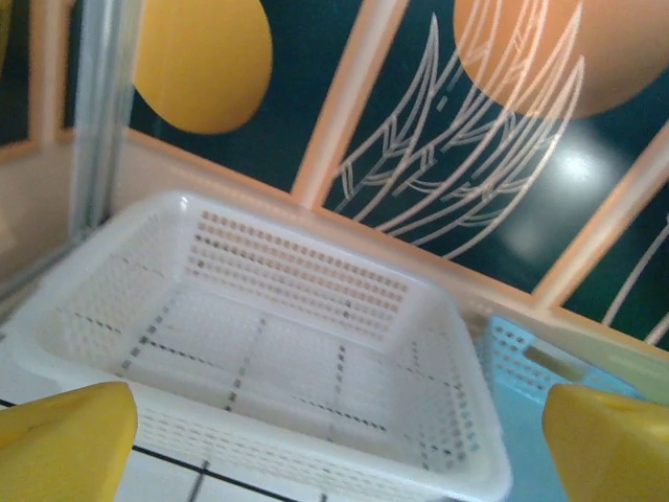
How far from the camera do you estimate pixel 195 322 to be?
1.411 ft

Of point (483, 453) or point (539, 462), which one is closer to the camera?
point (483, 453)

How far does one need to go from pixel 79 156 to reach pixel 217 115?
16.9 centimetres

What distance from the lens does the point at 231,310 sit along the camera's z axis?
1.528 ft

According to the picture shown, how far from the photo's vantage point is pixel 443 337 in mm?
434

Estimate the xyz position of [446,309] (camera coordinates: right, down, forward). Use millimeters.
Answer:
(127, 62, 459)

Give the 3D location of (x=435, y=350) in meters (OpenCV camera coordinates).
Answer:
(0.108, 0.102, 0.432)

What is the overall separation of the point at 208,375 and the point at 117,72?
348 mm

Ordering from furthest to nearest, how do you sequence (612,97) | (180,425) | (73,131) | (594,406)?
(73,131), (612,97), (180,425), (594,406)

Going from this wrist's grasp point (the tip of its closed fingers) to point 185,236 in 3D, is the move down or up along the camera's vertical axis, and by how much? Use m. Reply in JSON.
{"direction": "up", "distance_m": 0.052}

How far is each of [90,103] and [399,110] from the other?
347mm

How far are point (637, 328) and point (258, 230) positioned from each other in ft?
1.730

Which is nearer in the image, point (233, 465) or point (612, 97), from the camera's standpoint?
point (233, 465)

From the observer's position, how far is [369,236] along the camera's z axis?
0.541 metres

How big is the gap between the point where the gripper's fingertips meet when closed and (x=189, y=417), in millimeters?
182

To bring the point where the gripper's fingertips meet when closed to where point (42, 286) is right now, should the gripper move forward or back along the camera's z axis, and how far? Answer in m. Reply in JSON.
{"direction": "forward", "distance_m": 0.178}

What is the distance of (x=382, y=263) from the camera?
1.585 feet

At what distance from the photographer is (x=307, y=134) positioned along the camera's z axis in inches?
19.17

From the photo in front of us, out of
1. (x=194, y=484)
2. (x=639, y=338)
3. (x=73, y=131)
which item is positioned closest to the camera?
(x=194, y=484)

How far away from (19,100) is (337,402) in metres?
0.414

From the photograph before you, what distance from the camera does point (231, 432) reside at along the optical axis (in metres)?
0.245

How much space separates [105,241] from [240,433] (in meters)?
0.196

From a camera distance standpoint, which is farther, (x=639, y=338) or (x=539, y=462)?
(x=639, y=338)

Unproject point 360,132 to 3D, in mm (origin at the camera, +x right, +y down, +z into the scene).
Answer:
(32, -140, 480)

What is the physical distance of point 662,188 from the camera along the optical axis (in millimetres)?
472

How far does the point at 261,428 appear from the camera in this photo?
0.249 m

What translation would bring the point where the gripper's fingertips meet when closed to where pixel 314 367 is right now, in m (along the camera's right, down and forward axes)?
(-0.021, 0.088, 0.348)
